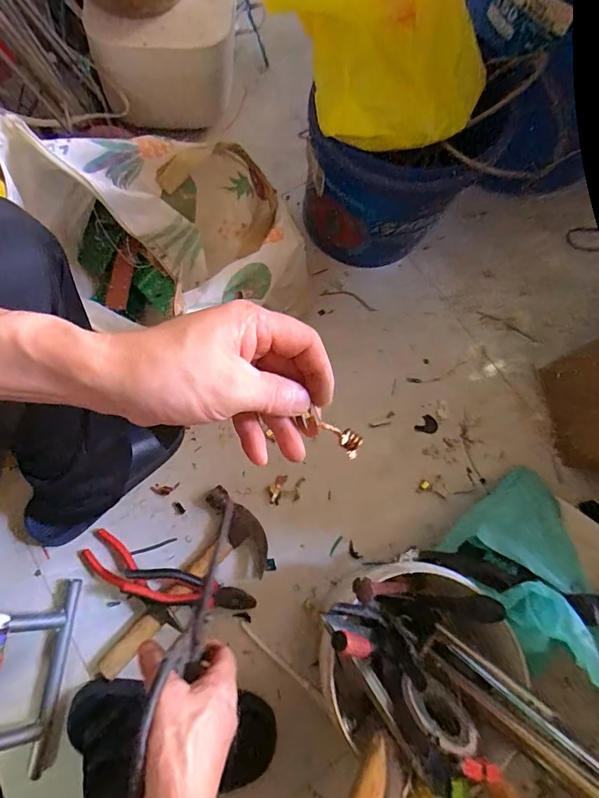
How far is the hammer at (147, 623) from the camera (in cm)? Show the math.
Opposite edges: (224, 489), (100, 676)
True span across the view ≈ 32.8 cm
Span in pixels = √((224 - 100)² + (676 - 489)²) = 224 px
Focal length ≈ 460 px
Depth = focal length · true span / span in pixels = 460 · 32.8 / 224 = 67.4 cm
